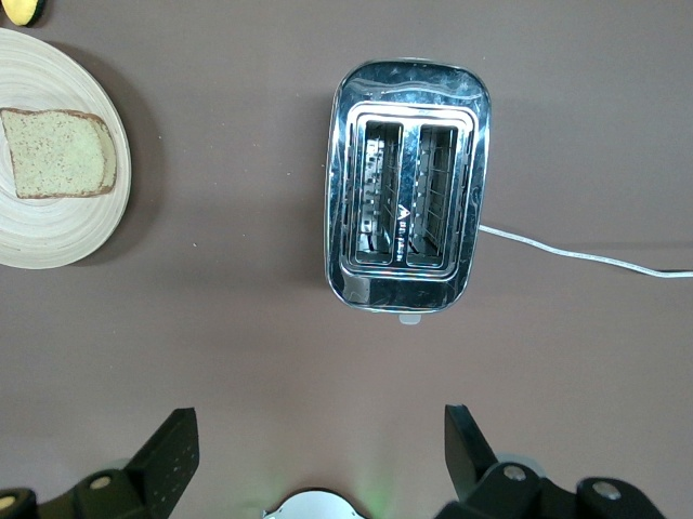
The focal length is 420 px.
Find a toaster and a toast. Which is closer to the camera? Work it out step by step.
Toaster: at (408, 184), depth ≈ 41.1 cm
Toast: at (61, 150), depth ≈ 54.6 cm
Compare the depths: 41.1 < 54.6
Closer to the camera: toaster
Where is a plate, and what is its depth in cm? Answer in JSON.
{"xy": [42, 234], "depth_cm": 58.3}
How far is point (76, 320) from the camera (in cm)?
63.6
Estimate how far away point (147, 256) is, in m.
0.612
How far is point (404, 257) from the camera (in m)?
0.432
